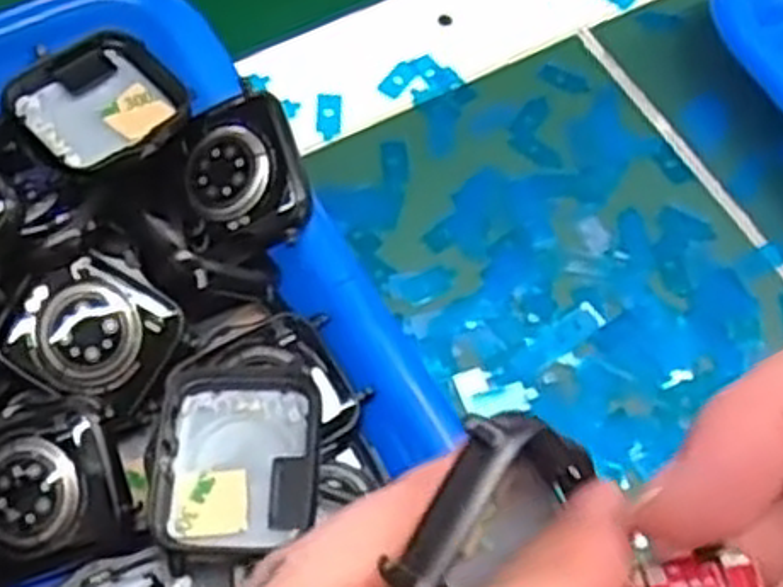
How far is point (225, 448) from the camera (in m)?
0.243
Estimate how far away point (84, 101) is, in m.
0.285
